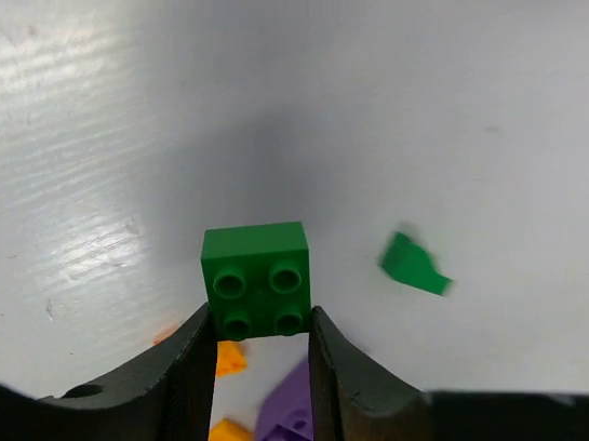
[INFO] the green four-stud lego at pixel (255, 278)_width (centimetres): 3.1
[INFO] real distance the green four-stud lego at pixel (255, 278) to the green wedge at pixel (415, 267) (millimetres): 96
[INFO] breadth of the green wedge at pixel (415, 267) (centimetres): 1.8
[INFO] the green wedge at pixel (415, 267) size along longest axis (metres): 0.036
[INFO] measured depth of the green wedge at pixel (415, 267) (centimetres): 19.2
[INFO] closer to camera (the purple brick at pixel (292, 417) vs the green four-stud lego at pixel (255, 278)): green four-stud lego
